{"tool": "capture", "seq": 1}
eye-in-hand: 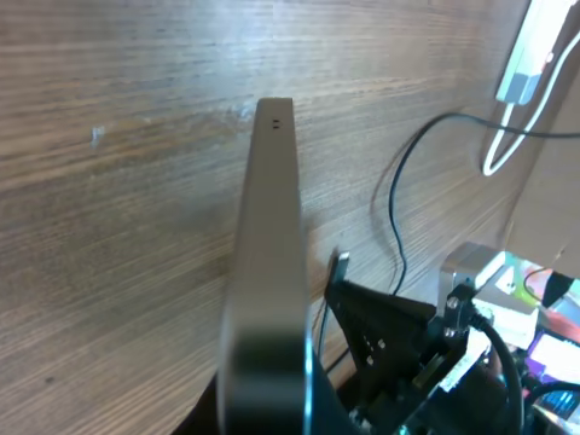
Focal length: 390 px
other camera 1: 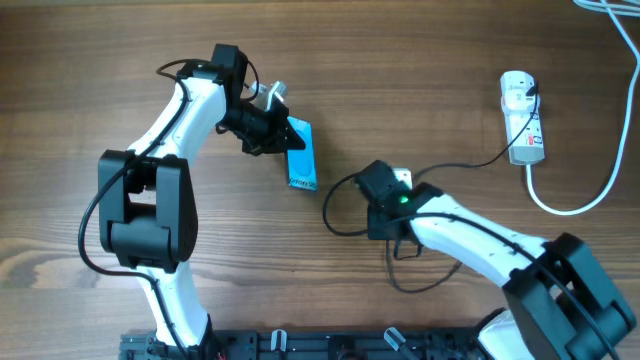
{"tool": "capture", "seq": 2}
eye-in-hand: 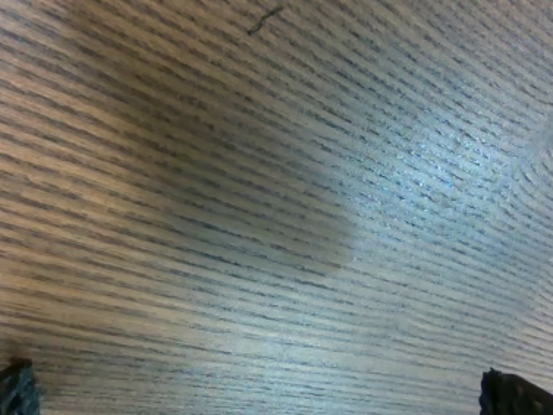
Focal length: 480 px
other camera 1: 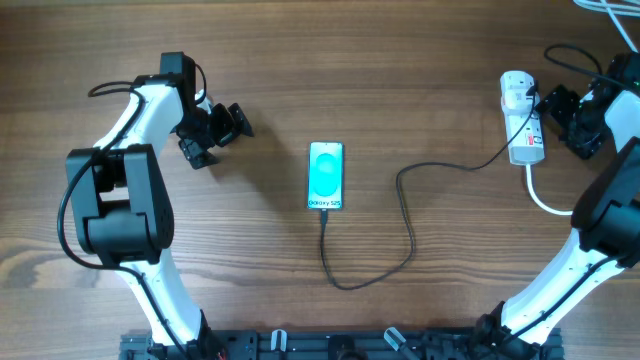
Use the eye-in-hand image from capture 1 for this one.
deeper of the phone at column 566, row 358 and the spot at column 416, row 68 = the phone at column 566, row 358
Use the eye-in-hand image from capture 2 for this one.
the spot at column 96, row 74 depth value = 7.2 cm
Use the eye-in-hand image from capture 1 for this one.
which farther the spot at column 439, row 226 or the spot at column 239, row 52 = the spot at column 439, row 226
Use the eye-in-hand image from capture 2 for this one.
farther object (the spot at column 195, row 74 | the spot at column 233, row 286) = the spot at column 233, row 286
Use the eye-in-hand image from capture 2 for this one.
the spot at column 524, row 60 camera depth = 9.8 cm
